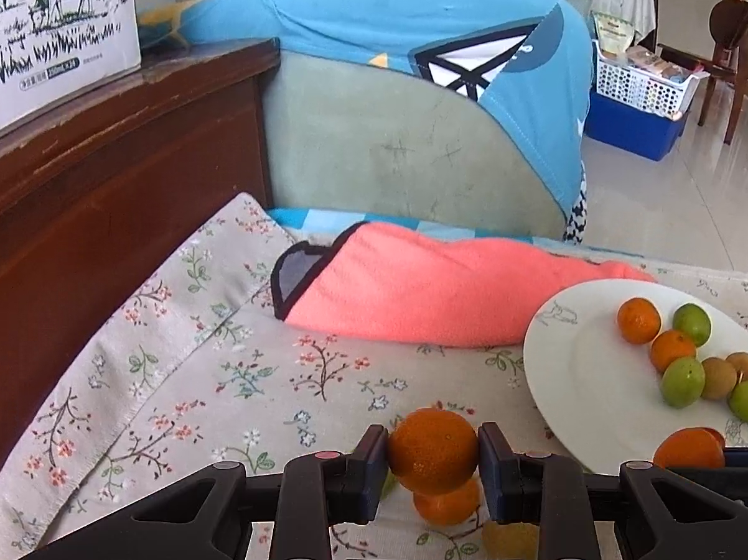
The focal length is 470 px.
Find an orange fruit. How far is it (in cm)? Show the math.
Position in the image: (434, 447)
Opposite edges: (432, 408), (432, 495)
Size in pixels = 495 - 408 = 87 px
Actual size ≈ 2.7 cm
Distance = focal length · actual size / size in pixels = 470 · 2.7 / 87 = 14.6 cm
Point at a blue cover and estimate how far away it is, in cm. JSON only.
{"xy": [500, 40], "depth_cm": 33.7}
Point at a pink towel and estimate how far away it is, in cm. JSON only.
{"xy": [386, 282], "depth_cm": 32.2}
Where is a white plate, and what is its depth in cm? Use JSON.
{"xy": [593, 386], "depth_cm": 28.0}
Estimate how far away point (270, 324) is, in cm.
32.4
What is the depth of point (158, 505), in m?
0.08
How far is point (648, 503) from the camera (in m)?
0.07
